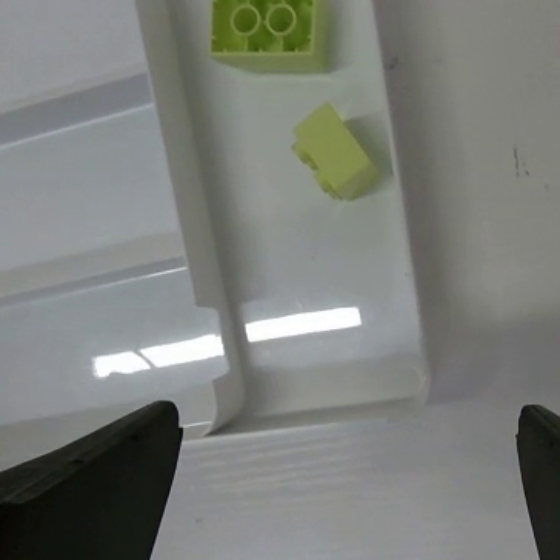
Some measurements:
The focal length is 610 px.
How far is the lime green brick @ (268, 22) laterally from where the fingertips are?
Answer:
left by 39 millimeters
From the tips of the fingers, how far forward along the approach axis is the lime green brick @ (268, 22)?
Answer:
189 millimeters
